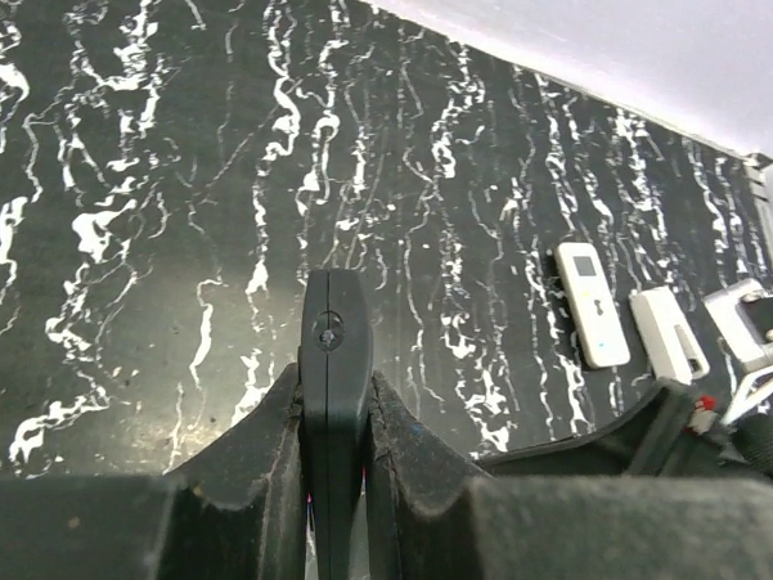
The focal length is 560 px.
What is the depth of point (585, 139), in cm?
68.7
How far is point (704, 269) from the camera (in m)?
0.695
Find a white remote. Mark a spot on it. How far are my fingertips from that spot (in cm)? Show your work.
Where the fingertips would meet: pixel (337, 380), depth ≈ 14.9 cm
White remote: pixel (603, 346), depth ≈ 54.3 cm
Forward = object depth − fingertip depth = 54.3 − 14.9 = 39.4 cm
Right of the fingertips ≈ 25.5 cm
Down from the fingertips ≈ 1.4 cm
Distance = √(forward² + right² + down²) = √(39.4² + 25.5² + 1.4²) = 47.0 cm
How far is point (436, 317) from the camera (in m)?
0.501
